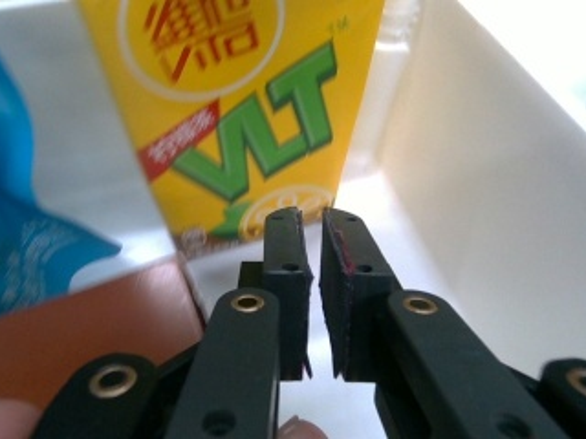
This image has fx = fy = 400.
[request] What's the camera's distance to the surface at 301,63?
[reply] 9.5 cm
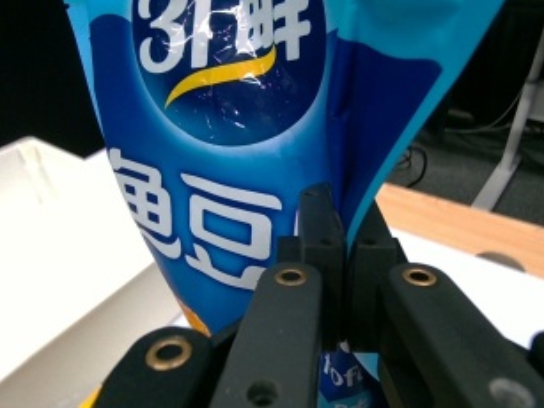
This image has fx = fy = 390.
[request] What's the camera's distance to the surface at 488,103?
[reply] 170.9 cm
